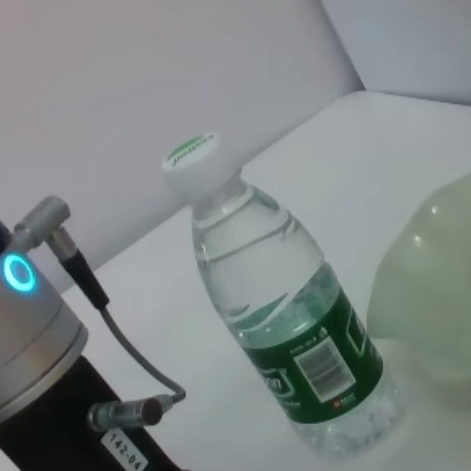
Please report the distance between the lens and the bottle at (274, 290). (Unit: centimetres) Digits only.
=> 46.7
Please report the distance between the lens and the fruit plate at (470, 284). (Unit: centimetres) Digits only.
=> 56.1
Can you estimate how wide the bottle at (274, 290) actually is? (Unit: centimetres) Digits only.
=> 5.8
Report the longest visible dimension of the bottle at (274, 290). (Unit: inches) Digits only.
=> 7.1
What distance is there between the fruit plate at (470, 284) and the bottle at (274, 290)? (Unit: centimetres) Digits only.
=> 14.0
